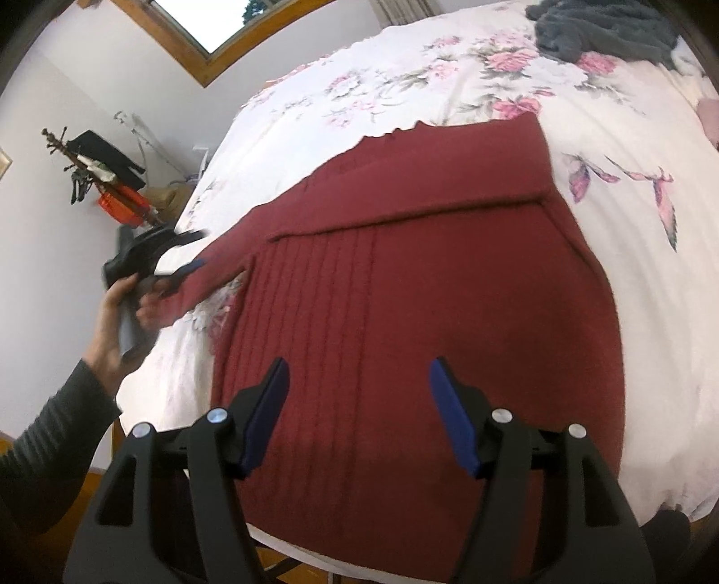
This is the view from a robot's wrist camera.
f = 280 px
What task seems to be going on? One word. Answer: Folding
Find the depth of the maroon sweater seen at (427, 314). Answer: 24.7cm
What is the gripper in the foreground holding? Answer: Nothing, its jaws are empty
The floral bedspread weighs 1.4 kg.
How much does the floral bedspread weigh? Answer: 1.4 kg
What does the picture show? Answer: A dark red knitted garment lies on a floral bedspread, with open gripper jaws in the foreground and a hand holding another gripper near a sleeve at the left.
